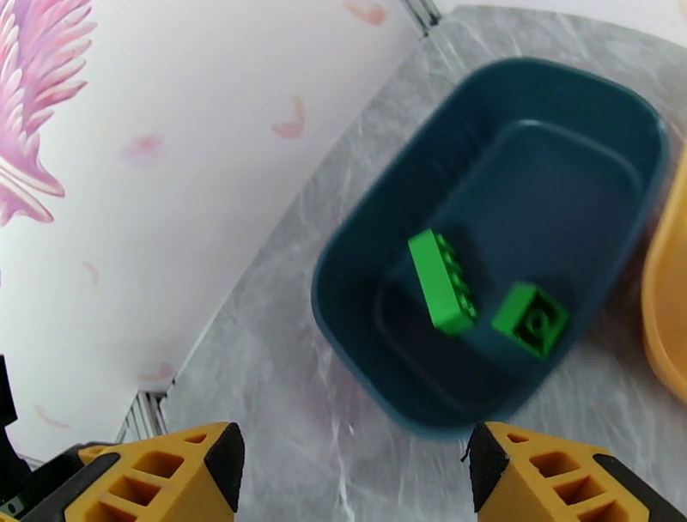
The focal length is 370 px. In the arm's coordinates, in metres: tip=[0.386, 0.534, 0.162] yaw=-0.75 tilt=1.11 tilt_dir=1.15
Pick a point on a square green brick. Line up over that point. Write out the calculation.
Square green brick: at (531, 316)
Going straight down, the gripper lands at: (452, 443)
Offset right in the image ≈ 0.043 m
Offset up in the image ≈ 0.066 m
Image right, in the arm's axes = (cos(yaw), sin(yaw)) = (cos(-0.75), sin(-0.75)) = (0.732, -0.682)
Image up, in the arm's axes = (-sin(yaw), cos(yaw)) = (0.682, 0.732)
Move = offset right · image right + offset up · image up = 0.043 · (0.732, -0.682) + 0.066 · (0.682, 0.732) = (0.076, 0.019) m
Target = tip + move = (0.386, 0.534) + (0.076, 0.019) = (0.462, 0.553) m
Length of the move = √(0.076² + 0.019²) = 0.078 m
Lined up to begin with (within 0.02 m)? 0.078 ≥ 0.02, so no
